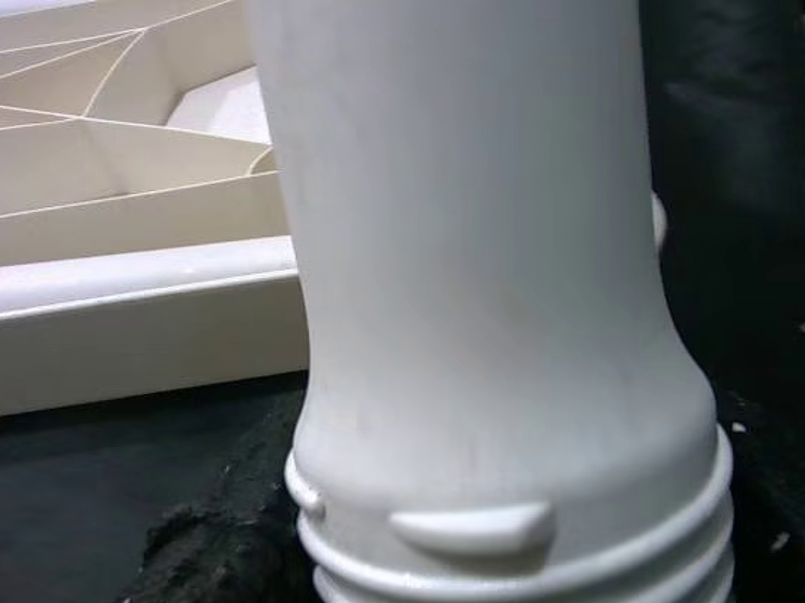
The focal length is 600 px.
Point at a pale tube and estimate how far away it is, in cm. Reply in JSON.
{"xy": [511, 462], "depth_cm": 5.4}
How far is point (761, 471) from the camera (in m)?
0.064
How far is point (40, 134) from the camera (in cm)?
19.7
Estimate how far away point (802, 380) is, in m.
0.142
